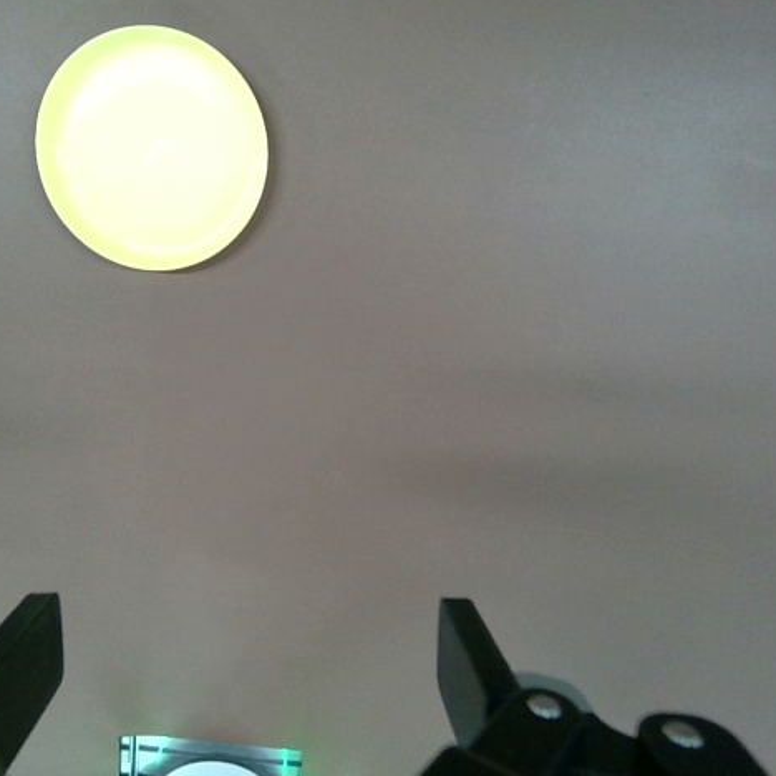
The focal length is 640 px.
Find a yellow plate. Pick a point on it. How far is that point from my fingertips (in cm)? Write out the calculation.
Where the fingertips would meet: at (257, 614), depth: about 16.4 cm
Yellow plate: at (153, 146), depth: about 52.0 cm
Forward = object depth - fingertip depth = 52.0 - 16.4 = 35.6 cm
Right of the fingertips: about -10.8 cm
Down from the fingertips: about -25.0 cm
Straight-line distance = sqrt(forward^2 + right^2 + down^2) = sqrt(35.6^2 + (-10.8)^2 + (-25.0)^2) = 44.8 cm
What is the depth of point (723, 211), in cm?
52.3
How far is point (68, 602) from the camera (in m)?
0.631
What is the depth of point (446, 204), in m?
0.528
